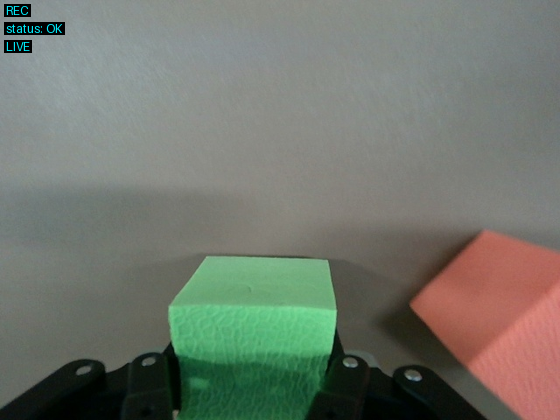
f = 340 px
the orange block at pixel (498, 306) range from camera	138 millimetres
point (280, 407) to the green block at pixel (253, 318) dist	35 millimetres
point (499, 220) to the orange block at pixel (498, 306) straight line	62 millimetres
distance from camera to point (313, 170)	176 millimetres
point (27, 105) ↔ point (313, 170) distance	148 millimetres
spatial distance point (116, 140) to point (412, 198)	157 millimetres
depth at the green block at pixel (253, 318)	111 millimetres
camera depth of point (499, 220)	182 millimetres
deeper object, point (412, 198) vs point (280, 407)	point (412, 198)
